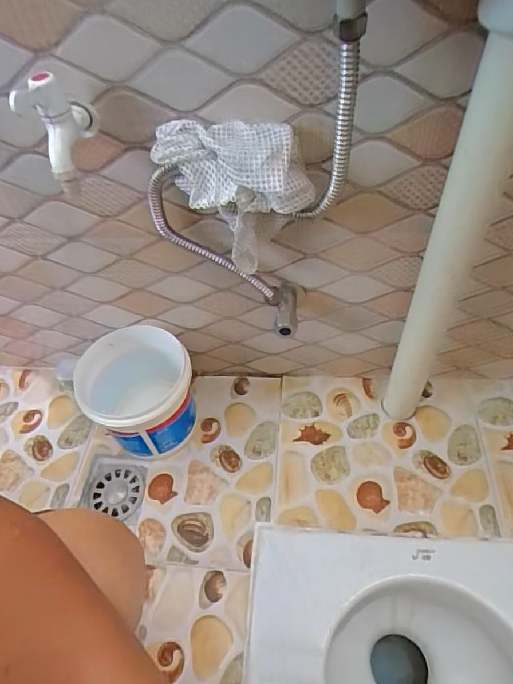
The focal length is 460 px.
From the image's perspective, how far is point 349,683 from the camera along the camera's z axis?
625 mm

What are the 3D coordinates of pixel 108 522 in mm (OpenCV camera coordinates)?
(-119, 144, 369)

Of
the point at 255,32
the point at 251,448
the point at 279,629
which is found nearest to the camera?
the point at 255,32

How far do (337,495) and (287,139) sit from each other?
46.6 centimetres

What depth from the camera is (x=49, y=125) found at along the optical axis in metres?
0.41

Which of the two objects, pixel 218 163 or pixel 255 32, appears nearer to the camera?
pixel 255 32

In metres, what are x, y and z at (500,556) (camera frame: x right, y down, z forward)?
(0.308, 0.270, 0.580)

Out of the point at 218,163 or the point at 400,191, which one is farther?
the point at 400,191

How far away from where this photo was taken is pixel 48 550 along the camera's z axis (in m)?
0.27

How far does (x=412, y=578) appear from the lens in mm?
580

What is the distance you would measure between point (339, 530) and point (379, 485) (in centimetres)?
8.5

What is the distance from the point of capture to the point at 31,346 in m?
0.78

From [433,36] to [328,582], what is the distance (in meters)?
0.59

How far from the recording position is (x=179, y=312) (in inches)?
26.42

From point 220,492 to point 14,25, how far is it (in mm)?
588

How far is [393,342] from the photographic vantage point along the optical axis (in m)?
0.68

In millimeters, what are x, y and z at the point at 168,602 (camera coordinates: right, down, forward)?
(-111, 329, 582)

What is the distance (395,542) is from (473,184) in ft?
1.47

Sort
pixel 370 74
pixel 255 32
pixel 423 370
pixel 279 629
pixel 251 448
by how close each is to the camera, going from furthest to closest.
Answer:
pixel 251 448 → pixel 423 370 → pixel 279 629 → pixel 370 74 → pixel 255 32

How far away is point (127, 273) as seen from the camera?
62.0 centimetres

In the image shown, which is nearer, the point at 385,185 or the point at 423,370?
the point at 385,185

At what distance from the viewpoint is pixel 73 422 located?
74.9cm

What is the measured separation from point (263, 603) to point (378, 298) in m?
0.42
